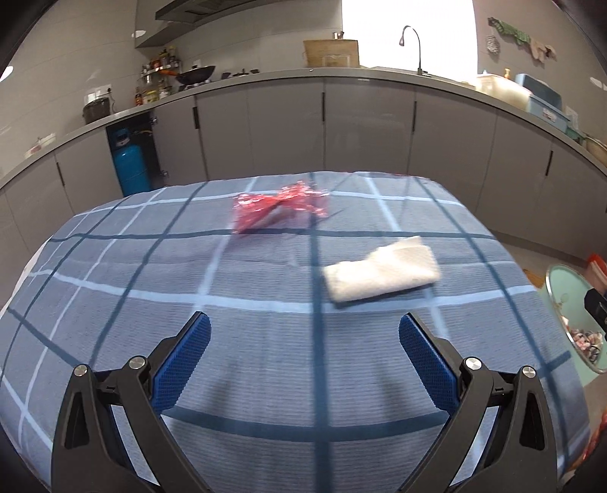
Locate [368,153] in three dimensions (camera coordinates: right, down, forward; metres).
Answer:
(0.320, -0.474, 1.054)

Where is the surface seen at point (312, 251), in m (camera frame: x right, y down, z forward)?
(0.009, 0.002, 0.250)

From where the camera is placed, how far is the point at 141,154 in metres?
1.36

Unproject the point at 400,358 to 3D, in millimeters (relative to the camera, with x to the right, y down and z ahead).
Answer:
(73, 82, 151)

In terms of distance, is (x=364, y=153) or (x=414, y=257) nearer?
(x=414, y=257)

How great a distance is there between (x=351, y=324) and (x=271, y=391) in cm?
8.3

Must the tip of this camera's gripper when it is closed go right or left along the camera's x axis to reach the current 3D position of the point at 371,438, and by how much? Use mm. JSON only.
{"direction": "right", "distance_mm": 42}

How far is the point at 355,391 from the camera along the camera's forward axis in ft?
0.44

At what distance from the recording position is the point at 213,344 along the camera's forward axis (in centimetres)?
16.2

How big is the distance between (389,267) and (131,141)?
6.470 feet

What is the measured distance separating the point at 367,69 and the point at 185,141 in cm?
121.5

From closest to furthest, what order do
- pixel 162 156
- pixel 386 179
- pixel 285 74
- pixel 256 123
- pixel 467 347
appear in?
pixel 467 347 < pixel 386 179 < pixel 285 74 < pixel 256 123 < pixel 162 156

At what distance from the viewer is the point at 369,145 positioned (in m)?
1.03

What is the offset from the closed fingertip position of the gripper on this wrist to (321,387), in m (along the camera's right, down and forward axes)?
(0.012, 0.059, 0.008)

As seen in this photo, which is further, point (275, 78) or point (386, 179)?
point (275, 78)

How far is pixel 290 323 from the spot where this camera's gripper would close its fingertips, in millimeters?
58

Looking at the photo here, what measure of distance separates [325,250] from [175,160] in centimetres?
167.7

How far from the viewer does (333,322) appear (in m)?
0.18

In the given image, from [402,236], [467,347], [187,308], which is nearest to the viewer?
[467,347]

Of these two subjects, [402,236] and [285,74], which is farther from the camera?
[285,74]

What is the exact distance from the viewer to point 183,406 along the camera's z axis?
0.12 meters

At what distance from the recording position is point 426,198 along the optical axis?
354 mm

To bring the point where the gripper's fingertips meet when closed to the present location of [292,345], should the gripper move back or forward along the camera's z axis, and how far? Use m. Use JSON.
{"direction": "forward", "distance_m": 0.035}

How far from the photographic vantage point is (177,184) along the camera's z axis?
1.58 m

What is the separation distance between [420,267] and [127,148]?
192.1 centimetres

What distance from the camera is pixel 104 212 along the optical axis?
365mm

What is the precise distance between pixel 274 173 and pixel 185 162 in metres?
0.71
